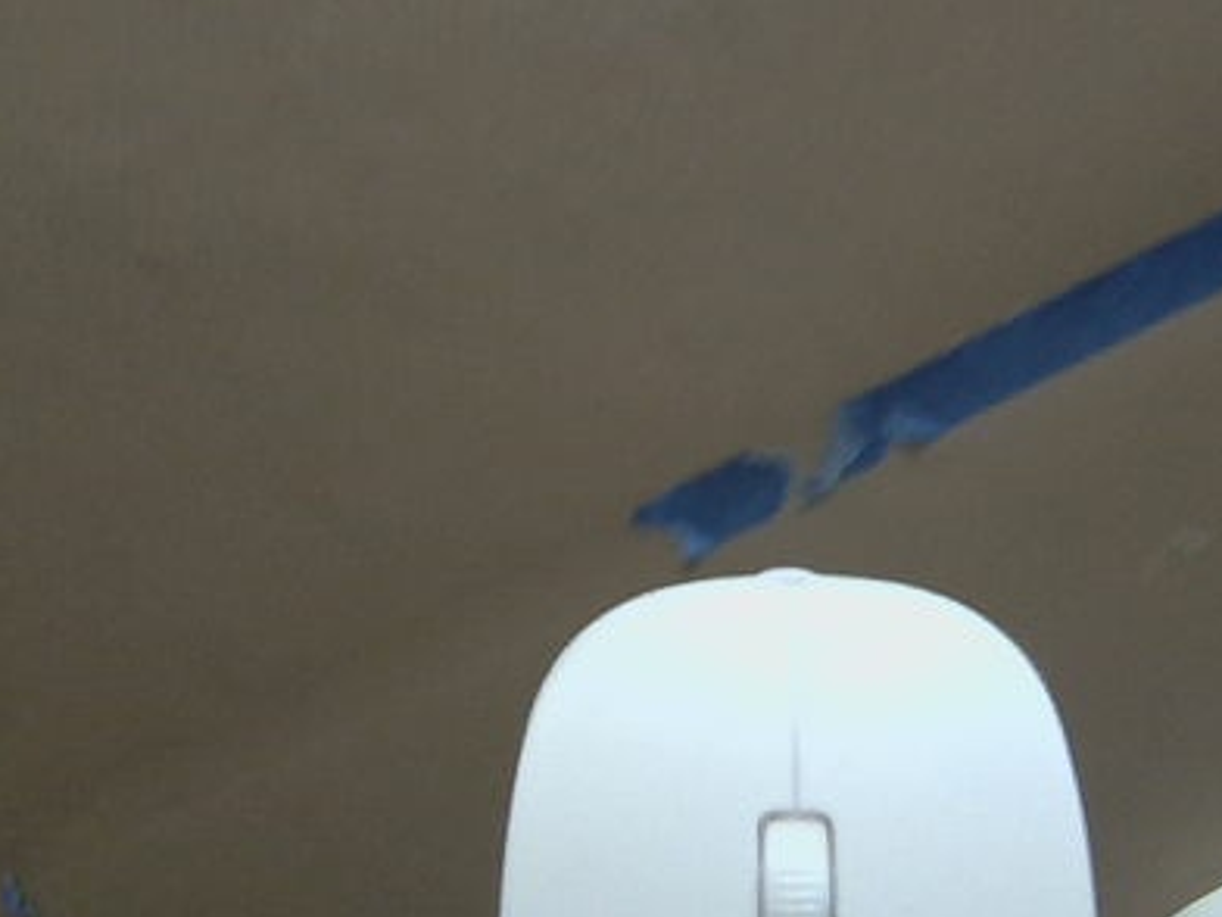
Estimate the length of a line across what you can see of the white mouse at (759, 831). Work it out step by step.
Real size ≈ 4.7 cm
Opposite edges: (509, 831), (1083, 831)
Apparent size = 1083 - 509 = 574 px
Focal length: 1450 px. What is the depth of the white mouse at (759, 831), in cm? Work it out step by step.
Depth = focal length * real size / apparent size = 1450 * 4.7 / 574 = 11.9 cm
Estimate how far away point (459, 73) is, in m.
0.194
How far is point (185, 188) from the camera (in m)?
0.193
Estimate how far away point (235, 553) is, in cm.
19.6
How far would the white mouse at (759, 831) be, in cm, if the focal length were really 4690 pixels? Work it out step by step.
Depth = focal length * real size / apparent size = 4690 * 4.7 / 574 = 38.4 cm
